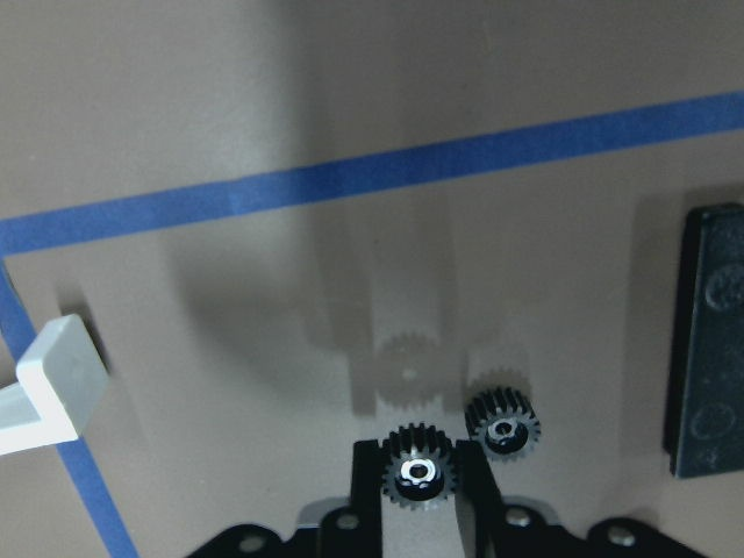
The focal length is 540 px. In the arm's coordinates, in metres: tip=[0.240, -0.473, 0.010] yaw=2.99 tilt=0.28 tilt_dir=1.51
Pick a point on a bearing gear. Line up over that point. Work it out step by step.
Bearing gear: at (502, 421)
Where the gripper would land: (416, 473)
Offset right in the image ≈ 0.027 m
Offset up in the image ≈ 0.012 m
Image right, in the arm's axes = (cos(yaw), sin(yaw)) = (cos(2.99), sin(2.99)) = (-0.989, 0.151)
Image up, in the arm's axes = (-sin(yaw), cos(yaw)) = (-0.151, -0.989)
Move = offset right · image right + offset up · image up = 0.027 · (-0.989, 0.151) + 0.012 · (-0.151, -0.989) = (-0.029, -0.008) m
New position = tip + move = (0.240, -0.473) + (-0.029, -0.008) = (0.211, -0.481) m
Length of the move = √((-0.029)² + (-0.008)²) = 0.030 m
Lined up before the move (within 0.02 m)? 0.030 ≥ 0.02, so no
